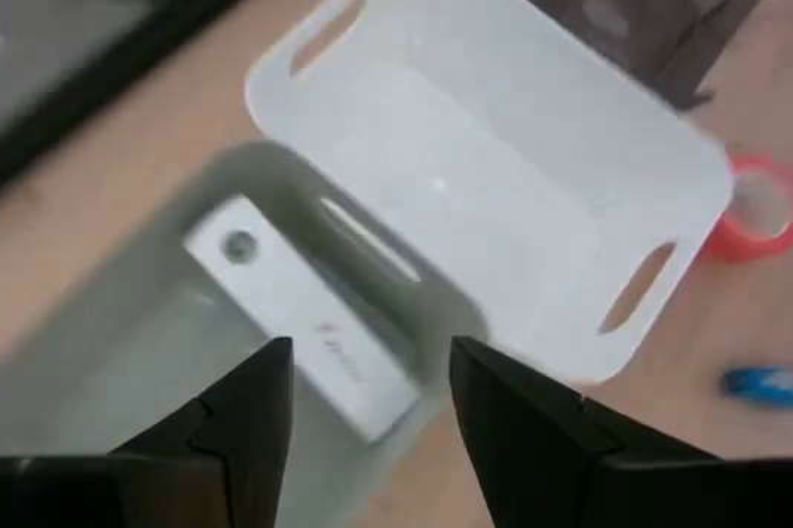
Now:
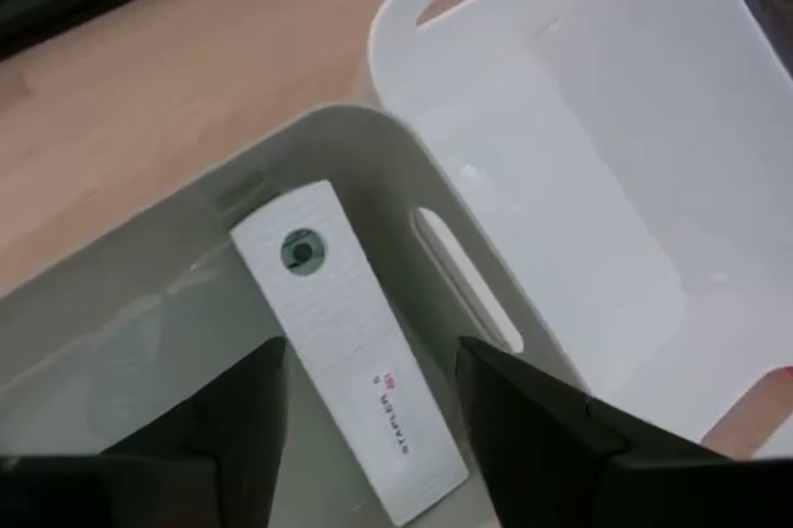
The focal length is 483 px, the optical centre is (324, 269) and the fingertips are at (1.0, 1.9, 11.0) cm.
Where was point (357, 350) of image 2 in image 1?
[298, 309]
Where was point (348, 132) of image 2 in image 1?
[249, 160]
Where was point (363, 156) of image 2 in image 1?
[269, 173]
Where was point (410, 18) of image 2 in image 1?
[282, 72]
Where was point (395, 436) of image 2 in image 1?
[346, 370]
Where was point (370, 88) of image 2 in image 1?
[255, 127]
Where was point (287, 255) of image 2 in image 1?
[229, 253]
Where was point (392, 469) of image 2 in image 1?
[352, 395]
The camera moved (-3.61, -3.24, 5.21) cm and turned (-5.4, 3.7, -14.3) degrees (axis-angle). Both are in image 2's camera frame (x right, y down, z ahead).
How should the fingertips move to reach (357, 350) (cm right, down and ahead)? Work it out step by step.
Match in image 1: (298, 309)
Lens distortion: small
With the camera's turn undone = (298, 309) rotated by (5.4, -3.7, 14.3) degrees = (264, 252)
Shift in y = 252 - 350 = -98 px
Pixels from centre = 252 - 269 = -17 px
Depth = (focal length · move down - pixels from centre · move ahead) / shift = (483 · (-3.24) - (-17) · 5.21) / (-98) = (-1564.92 - (-88.57)) / (-98) = -1476.35 / (-98) = 15.1 cm
Right of the camera = (x - centre x) · depth / focal length = (357 - 324) · 15.1 / 483 = 1.0 cm
Down from the camera = (y - centre y) · depth / focal length = (350 - 269) · 15.1 / 483 = 2.5 cm
Offset = (right, down, depth) - fingertips = (1.0, 2.5, 15.1) - (1.0, 1.9, 11.0) = (0.0, 0.6, 4.1) cm
Between the fingers? no
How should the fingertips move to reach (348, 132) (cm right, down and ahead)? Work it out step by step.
Match in image 1: (249, 160)
Lens distortion: small
With the camera's turn undone = (249, 160) rotated by (5.4, -3.7, 14.3) degrees = (251, 90)
Shift in x = 251 - 348 = -97 px
Pixels from centre = 251 - 324 = -73 px
Depth = (focal length · move right - pixels from centre · move ahead) / shift = (483 · (-3.61) - (-73) · 5.21) / (-97) = (-1743.63 - (-380.33)) / (-97) = -1363.3 / (-97) = 14.1 cm
Right of the camera = (x - centre x) · depth / focal length = (348 - 324) · 14.1 / 483 = 0.7 cm
Down from the camera = (y - centre y) · depth / focal length = (132 - 269) · 14.1 / 483 = -4.0 cm
Offset = (right, down, depth) - fingertips = (0.7, -4.0, 14.1) - (1.0, 1.9, 11.0) = (-0.3, -5.9, 3.1) cm
Between the fingers? no
